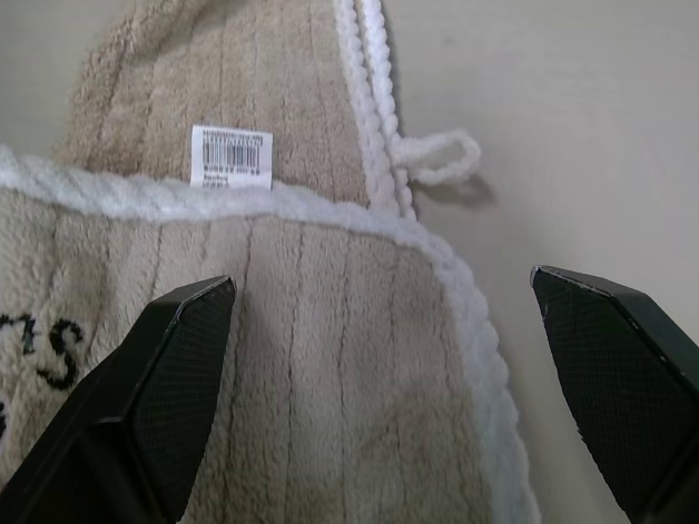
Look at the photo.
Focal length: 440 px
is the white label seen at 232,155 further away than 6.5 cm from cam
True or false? True.
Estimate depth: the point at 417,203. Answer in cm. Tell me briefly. The point at 417,203 appears at a camera distance of 14.8 cm.
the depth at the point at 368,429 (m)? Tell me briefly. Seen from the camera, the point at 368,429 lies at a depth of 0.089 m.
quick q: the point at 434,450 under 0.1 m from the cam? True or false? True.
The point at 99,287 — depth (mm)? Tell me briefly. The camera sees the point at 99,287 at a depth of 100 mm.
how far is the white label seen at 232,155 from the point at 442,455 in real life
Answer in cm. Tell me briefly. Straight-line distance, the point at 442,455 to the white label seen at 232,155: 9.7 cm.
